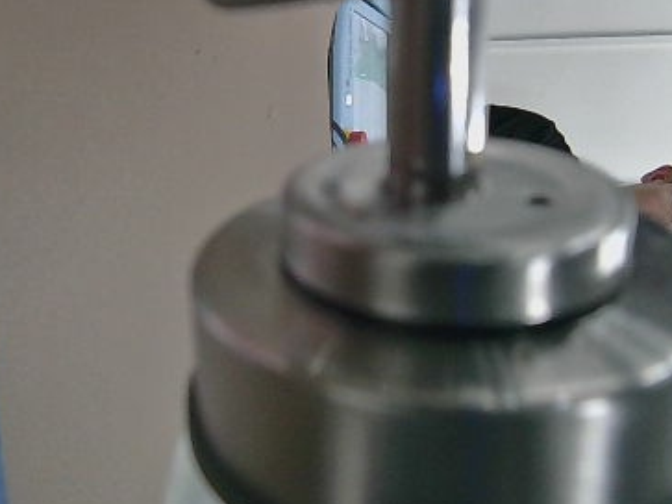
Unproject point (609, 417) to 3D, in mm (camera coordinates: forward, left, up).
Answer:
(157, -50, -30)

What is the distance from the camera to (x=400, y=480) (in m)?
0.153

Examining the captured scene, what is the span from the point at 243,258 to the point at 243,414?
0.037 m

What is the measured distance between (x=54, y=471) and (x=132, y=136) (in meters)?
0.150

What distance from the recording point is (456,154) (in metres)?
0.172

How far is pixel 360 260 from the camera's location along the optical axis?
0.526ft

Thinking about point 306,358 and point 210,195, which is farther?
point 210,195

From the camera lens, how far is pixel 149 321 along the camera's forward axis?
419 mm

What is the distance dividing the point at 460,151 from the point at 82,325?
0.793ft

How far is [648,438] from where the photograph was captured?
0.166m

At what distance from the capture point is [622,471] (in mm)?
164

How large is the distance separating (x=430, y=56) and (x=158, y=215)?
0.285 meters

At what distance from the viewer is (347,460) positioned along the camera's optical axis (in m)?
0.154

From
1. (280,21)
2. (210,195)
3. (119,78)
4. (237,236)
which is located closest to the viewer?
(237,236)

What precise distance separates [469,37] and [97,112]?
0.805ft

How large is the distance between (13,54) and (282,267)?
19.2cm

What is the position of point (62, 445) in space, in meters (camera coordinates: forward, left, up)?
(0.357, 0.112, -0.079)

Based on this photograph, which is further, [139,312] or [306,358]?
[139,312]

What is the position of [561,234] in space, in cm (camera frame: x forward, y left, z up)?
(16.3, -4.3, 0.3)

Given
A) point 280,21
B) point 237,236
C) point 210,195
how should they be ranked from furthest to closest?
point 280,21
point 210,195
point 237,236

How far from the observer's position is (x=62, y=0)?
34.1 cm

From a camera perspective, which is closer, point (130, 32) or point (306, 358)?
point (306, 358)

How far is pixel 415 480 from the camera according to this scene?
0.499 ft
